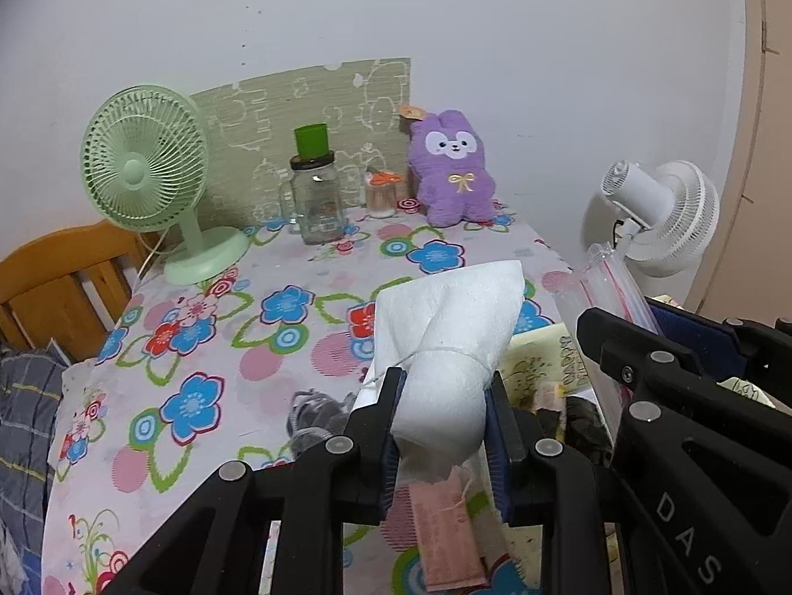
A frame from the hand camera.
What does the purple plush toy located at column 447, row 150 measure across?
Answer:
about 12 cm
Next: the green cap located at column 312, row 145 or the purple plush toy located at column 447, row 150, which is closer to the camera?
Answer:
the green cap
